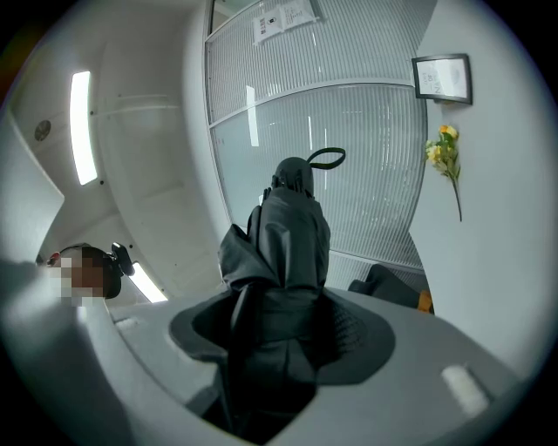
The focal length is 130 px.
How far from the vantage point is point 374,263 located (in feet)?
2.685

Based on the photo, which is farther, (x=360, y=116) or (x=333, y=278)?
(x=333, y=278)

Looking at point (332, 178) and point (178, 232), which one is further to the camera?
point (178, 232)

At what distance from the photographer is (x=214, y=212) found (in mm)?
1722

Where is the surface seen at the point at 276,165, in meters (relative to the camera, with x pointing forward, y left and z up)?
(0.916, 0.026, 0.412)

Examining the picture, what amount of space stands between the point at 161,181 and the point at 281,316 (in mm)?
2603

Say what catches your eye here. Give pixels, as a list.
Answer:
- umbrella [291,218]

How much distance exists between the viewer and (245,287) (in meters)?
0.087

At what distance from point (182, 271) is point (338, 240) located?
2837 millimetres

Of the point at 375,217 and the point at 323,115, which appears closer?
the point at 323,115

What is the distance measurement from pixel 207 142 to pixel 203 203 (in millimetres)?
930

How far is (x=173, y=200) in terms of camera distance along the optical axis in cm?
189.8

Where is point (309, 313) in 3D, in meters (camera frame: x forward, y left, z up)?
(0.087, -0.022, -0.069)

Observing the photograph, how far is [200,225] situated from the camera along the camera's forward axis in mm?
2263

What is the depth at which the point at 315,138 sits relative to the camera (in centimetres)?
69.6

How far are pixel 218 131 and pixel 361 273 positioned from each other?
5.930 feet

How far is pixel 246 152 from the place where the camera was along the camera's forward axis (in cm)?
100.6

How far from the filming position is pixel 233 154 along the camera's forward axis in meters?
1.089
